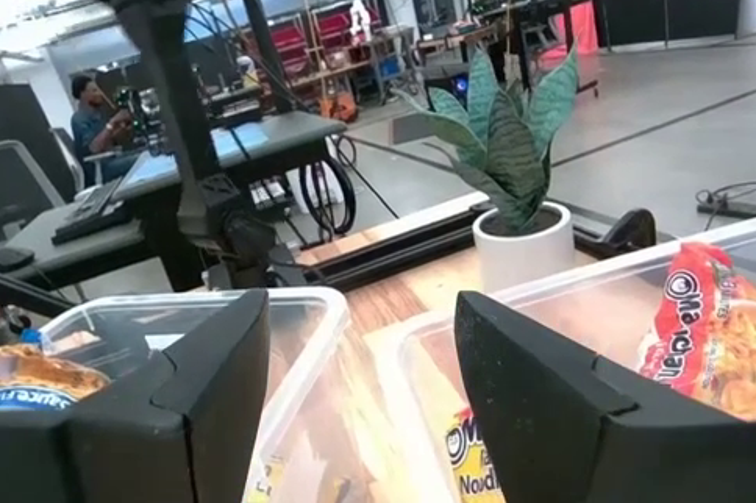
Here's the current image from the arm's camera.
Query: Seen from the camera, to align the gripper with the small green potted plant located at (x=499, y=130), should I move the small green potted plant located at (x=499, y=130) left or right?
Result: left
Query: Does a band rising from the image's bottom edge touch the small green potted plant located at (x=499, y=130) before it touches the red-and-yellow Maruchan packet located at (x=474, y=474)?
Result: no
